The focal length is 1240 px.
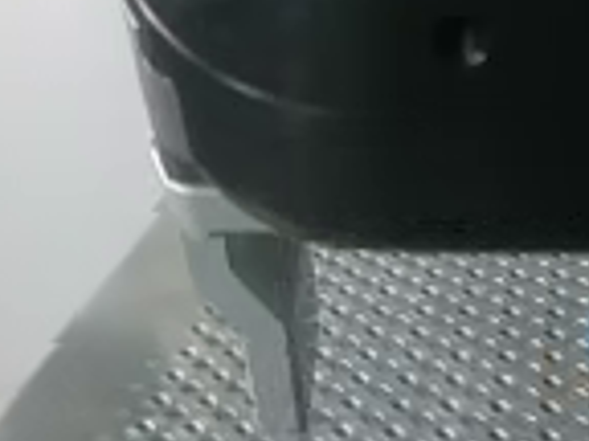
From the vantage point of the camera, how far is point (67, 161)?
1.711 meters

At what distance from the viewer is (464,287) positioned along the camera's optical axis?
1.901 feet

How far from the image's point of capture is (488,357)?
0.518 meters

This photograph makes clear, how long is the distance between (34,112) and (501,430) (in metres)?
1.309

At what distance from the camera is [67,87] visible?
1.663 meters

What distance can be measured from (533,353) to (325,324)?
0.097m

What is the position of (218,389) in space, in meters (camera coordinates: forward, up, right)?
(0.516, -0.070, -0.031)

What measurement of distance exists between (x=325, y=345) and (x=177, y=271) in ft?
0.372

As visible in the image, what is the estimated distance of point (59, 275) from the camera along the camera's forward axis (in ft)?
5.882

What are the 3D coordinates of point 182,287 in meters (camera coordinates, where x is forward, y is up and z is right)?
(0.609, -0.033, -0.054)

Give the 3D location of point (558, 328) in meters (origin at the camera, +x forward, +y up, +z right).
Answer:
(0.534, -0.047, 0.115)

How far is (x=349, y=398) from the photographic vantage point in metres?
0.500

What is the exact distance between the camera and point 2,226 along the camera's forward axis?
177.4cm

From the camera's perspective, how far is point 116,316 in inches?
23.15

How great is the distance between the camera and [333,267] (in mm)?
615
